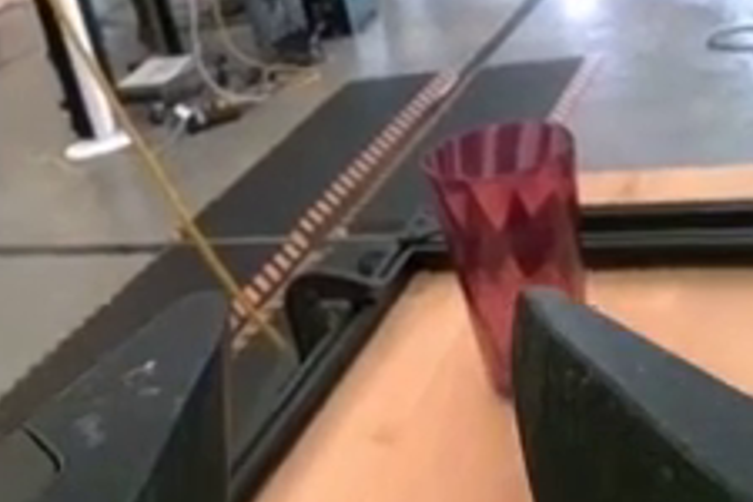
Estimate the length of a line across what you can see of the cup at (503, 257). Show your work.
Real span: about 7.4 cm
Opposite edges: (458, 271), (576, 235)
Span in the image = sqrt((576 - 458)^2 + (271 - 235)^2) = 123 px
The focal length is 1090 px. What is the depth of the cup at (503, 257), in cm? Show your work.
Distance from the camera = focal length * real span / span in the image = 1090 * 7.4 / 123 = 65.6 cm
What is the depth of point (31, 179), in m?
4.284
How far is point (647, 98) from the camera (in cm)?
344.6
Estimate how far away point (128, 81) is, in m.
4.781
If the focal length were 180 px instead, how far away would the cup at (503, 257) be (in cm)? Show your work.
Distance from the camera = focal length * real span / span in the image = 180 * 7.4 / 123 = 10.8 cm
